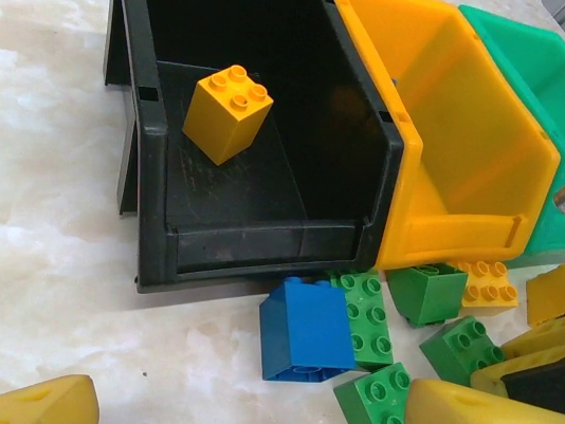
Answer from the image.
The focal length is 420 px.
Query: If the robot must leave behind whichever item appears nearer the top of the photo, which of the green square studded brick seen at (362, 288) or the yellow brick seen at (230, 106) does it take?
1. the yellow brick 2. the green square studded brick
Result: 2
Query: If the robot clears objects from left to right in the image, which does it pick first, the green square studded brick seen at (362, 288) or the yellow brick seen at (230, 106)?
1. the green square studded brick 2. the yellow brick
Result: 2
Query: From the camera's view, the space between the green square studded brick seen at (362, 288) and the yellow brick seen at (230, 106) lies on which side of the green square studded brick seen at (362, 288), left or right?
1. right 2. left
Result: 2
